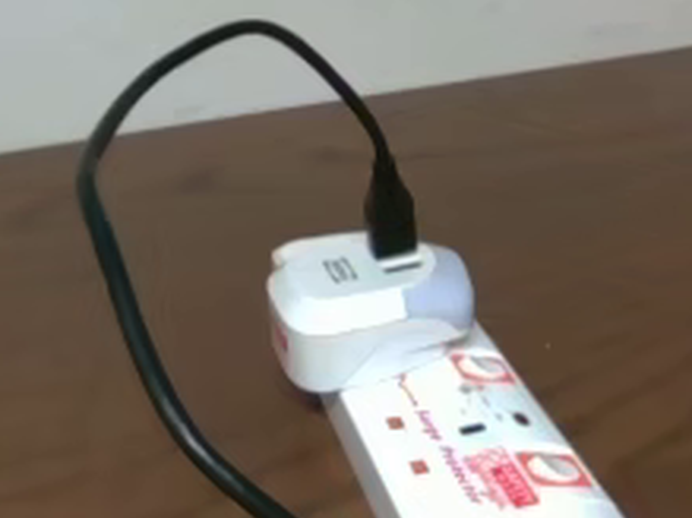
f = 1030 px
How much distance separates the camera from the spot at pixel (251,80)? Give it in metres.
Relative to the camera, the spot at pixel (251,80) sits at a depth of 0.622 metres.
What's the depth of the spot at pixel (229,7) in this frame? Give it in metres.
The spot at pixel (229,7) lies at roughly 0.597 metres from the camera.
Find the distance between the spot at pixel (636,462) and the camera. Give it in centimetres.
In camera coordinates, the spot at pixel (636,462) has a depth of 35.4 centimetres.
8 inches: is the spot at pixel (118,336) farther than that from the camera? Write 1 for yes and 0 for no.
1
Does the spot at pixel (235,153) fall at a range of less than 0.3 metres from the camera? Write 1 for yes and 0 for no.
0
